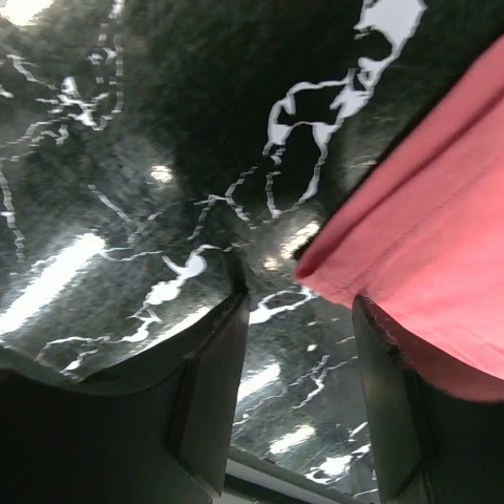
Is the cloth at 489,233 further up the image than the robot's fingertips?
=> Yes.
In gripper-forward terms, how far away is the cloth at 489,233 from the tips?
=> 0.6 in.
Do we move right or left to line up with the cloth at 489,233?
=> Right.
